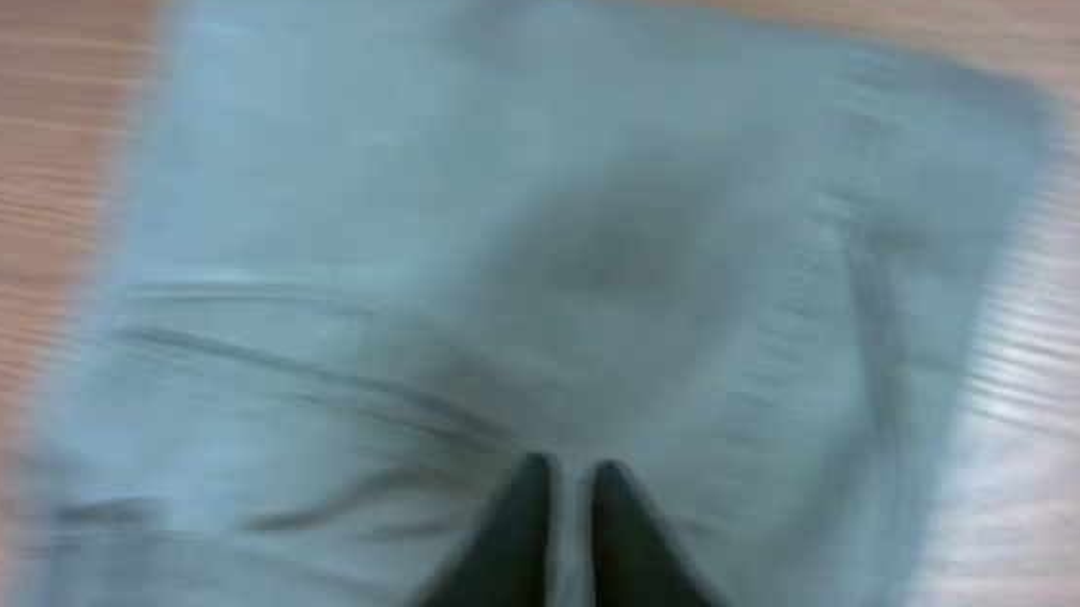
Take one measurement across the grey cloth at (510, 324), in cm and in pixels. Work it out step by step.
Actual span: about 32.5 cm
Opposite edges: (98, 270), (959, 383)
Span in the image = sqrt((959 - 98)^2 + (383 - 270)^2) = 868 px
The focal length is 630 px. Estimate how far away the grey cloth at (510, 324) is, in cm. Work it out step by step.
Distance = focal length * actual span / span in the image = 630 * 32.5 / 868 = 23.6 cm
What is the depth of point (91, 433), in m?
0.239
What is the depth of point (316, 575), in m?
0.215
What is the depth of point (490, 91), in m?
0.236
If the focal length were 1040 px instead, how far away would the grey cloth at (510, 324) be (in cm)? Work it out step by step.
Distance = focal length * actual span / span in the image = 1040 * 32.5 / 868 = 38.9 cm
